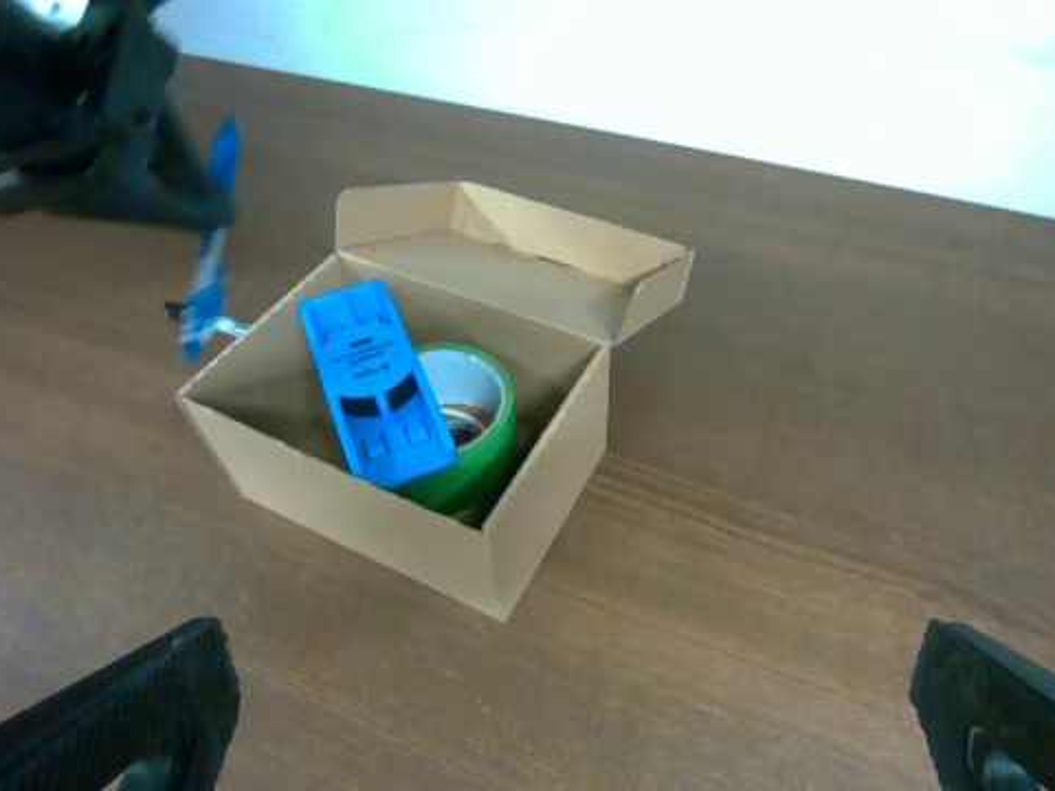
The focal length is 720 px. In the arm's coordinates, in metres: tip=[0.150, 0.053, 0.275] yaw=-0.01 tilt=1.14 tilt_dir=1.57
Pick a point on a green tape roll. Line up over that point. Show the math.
Green tape roll: at (471, 385)
Going straight down, the gripper lands: below the picture
Gap right in the picture ~ -0.069 m
Gap up in the picture ~ 0.247 m
Picture right, in the arm's axes = (cos(yaw), sin(yaw)) = (cos(-0.01), sin(-0.01)) = (1.000, -0.010)
Picture up, in the arm's axes = (-sin(yaw), cos(yaw)) = (0.010, 1.000)
Move = gap right * picture right + gap up * picture up = -0.069 * (1.000, -0.010) + 0.247 * (0.010, 1.000) = (-0.067, 0.248) m
New position = tip + move = (0.150, 0.053) + (-0.067, 0.248) = (0.083, 0.301) m
Distance to move = sqrt((-0.067)**2 + 0.248**2) = 0.257 m
Lined up before the move (within 0.02 m)? 0.257 >= 0.02, so no
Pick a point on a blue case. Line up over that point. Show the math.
Blue case: at (390, 420)
Going straight down, the gripper lands: below the picture
Gap right in the picture ~ -0.103 m
Gap up in the picture ~ 0.197 m
Picture right, in the arm's axes = (cos(yaw), sin(yaw)) = (cos(-0.01), sin(-0.01)) = (1.000, -0.010)
Picture up, in the arm's axes = (-sin(yaw), cos(yaw)) = (0.010, 1.000)
Move = gap right * picture right + gap up * picture up = -0.103 * (1.000, -0.010) + 0.197 * (0.010, 1.000) = (-0.101, 0.198) m
New position = tip + move = (0.150, 0.053) + (-0.101, 0.198) = (0.049, 0.251) m
Distance to move = sqrt((-0.101)**2 + 0.198**2) = 0.222 m
Lined up before the move (within 0.02 m)? 0.222 >= 0.02, so no
